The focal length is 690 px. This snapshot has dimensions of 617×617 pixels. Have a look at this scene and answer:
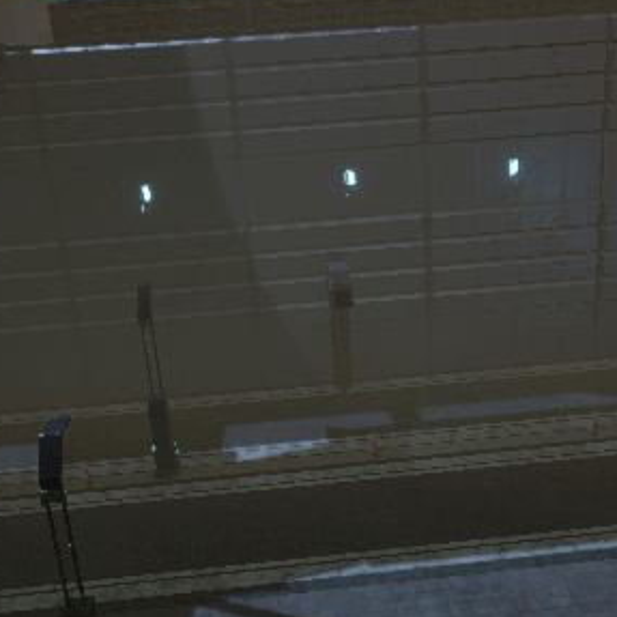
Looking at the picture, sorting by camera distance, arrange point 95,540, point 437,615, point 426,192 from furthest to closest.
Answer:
point 426,192
point 95,540
point 437,615

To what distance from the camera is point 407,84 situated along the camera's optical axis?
829 inches

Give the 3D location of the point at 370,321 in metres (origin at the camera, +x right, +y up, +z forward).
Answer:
(2.24, -0.34, 23.96)

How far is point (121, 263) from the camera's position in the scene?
23025mm

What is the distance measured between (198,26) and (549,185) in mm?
12539

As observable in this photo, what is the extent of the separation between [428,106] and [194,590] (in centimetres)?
1510

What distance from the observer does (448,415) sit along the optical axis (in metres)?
22.1

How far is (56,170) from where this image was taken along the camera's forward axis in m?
21.9

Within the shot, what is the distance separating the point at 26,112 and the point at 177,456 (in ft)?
37.6

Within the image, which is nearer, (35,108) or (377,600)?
(377,600)

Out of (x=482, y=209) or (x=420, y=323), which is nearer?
(x=482, y=209)

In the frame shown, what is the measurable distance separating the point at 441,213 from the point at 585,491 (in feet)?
31.4

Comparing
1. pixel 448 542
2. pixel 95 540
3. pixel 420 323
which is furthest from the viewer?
pixel 420 323

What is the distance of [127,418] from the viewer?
23861 mm

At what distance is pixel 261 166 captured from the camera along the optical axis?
22.1 metres

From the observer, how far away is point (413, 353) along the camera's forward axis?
2460 centimetres

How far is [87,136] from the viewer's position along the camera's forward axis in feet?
70.3

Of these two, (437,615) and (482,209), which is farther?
(482,209)

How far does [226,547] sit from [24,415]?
10.8 meters

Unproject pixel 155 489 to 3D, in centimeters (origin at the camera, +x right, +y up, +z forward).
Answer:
(-418, -491, 1999)

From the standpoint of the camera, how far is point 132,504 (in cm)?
1942

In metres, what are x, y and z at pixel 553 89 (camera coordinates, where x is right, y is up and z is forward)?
(7.91, 7.10, 21.14)

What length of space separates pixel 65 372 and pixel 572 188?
18.5 m
